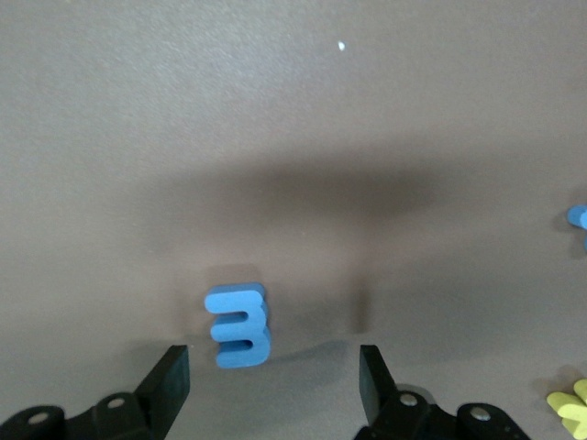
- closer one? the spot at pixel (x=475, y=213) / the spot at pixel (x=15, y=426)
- The spot at pixel (x=15, y=426).
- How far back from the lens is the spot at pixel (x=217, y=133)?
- 13 centimeters.
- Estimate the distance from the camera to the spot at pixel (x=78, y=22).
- 12 centimeters.
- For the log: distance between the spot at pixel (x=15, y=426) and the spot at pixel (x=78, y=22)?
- 13 centimeters.
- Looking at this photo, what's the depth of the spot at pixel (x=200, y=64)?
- 13 centimeters.
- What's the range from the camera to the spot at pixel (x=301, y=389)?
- 17 centimeters.
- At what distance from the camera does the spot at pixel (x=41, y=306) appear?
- 15 centimeters.
